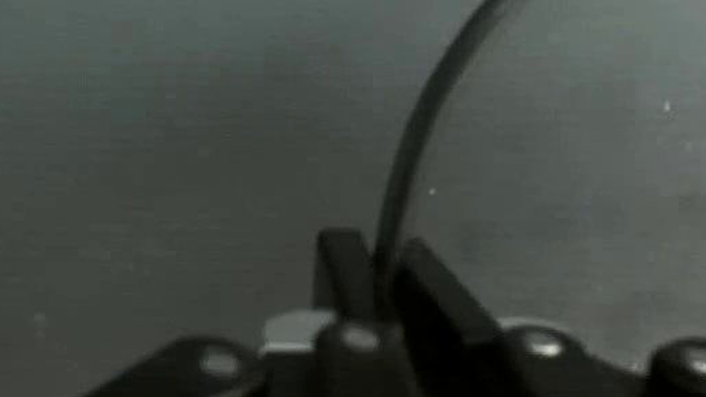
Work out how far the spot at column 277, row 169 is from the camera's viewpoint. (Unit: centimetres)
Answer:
About 29.2 cm.
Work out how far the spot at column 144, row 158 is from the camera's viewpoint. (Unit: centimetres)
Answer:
About 29.0 cm.
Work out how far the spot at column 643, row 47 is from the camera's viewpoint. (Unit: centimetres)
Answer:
About 28.0 cm.
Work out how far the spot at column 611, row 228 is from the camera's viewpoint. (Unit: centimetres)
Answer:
About 30.1 cm.
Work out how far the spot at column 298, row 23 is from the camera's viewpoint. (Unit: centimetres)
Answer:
About 27.5 cm.
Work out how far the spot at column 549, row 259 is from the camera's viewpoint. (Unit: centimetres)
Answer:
About 30.5 cm.
